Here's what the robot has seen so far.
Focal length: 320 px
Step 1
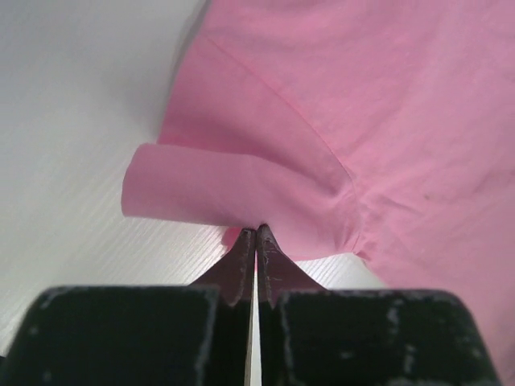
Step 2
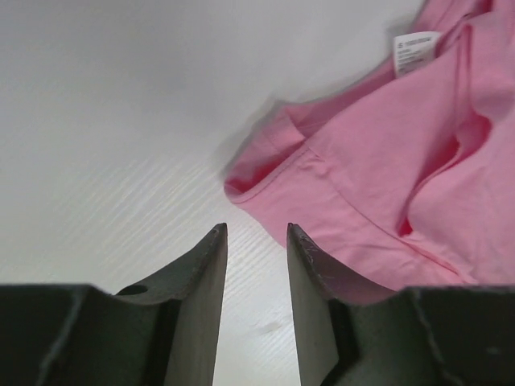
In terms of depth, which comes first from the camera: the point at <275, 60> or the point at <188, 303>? The point at <188, 303>.
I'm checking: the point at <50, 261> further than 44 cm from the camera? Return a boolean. False
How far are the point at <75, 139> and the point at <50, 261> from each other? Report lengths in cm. Approximately 8.0 cm.
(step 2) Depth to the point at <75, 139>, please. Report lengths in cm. Approximately 17.7 cm.
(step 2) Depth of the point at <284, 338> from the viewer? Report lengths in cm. Approximately 25.6 cm.
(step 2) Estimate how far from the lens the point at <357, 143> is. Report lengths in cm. Approximately 21.5 cm.
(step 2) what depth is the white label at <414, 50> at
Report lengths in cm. Approximately 19.9 cm.
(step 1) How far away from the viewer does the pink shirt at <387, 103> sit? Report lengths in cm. Approximately 23.9 cm.
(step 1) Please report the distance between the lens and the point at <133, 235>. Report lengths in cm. Approximately 21.5 cm.
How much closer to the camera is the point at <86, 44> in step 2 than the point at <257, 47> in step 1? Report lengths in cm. 3.6 cm.
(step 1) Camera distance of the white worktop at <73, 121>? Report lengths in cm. Approximately 18.4 cm.
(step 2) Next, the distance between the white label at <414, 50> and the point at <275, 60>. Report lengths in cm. Approximately 9.0 cm.
